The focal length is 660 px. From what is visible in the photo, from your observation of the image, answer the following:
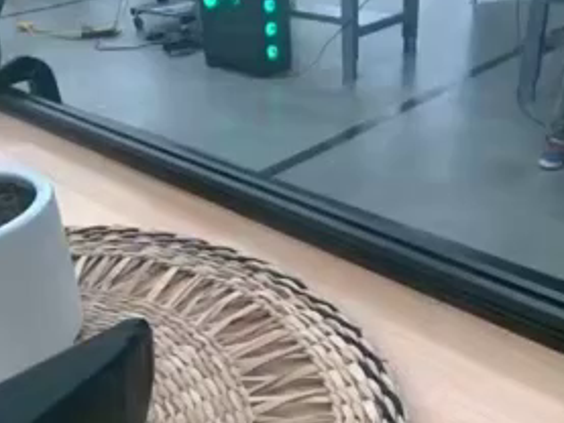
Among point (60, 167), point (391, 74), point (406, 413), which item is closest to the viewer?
point (406, 413)

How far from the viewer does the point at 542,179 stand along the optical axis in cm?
216.4

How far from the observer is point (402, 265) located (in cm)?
37.8

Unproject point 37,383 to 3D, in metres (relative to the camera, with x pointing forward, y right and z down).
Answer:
(0.083, -0.031, 0.022)

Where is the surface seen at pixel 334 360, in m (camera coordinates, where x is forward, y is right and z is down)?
(0.313, 0.026, 0.072)

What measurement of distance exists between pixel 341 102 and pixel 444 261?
2561 millimetres

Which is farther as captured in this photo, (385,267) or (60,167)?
(60,167)

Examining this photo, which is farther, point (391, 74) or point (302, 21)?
point (302, 21)

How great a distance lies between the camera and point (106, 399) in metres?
0.095

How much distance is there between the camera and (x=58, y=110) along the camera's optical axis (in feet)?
2.074

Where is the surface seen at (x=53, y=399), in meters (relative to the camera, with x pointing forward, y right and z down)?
(0.079, -0.027, 0.023)

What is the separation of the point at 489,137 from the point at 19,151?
7.132 feet

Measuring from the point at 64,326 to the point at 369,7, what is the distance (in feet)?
11.430

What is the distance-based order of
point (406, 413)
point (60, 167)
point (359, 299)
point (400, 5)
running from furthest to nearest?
1. point (400, 5)
2. point (60, 167)
3. point (359, 299)
4. point (406, 413)

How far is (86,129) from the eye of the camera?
582 mm

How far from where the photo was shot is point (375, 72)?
318.1 centimetres

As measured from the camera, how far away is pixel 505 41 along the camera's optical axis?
11.346 ft

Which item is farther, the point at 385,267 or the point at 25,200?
the point at 385,267

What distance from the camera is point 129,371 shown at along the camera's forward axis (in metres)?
0.101

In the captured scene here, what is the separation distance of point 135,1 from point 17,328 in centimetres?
456.0

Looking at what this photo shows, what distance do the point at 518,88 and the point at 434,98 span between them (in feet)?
1.325

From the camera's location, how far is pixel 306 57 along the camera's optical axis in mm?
3422

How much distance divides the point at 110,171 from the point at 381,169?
1.823 m
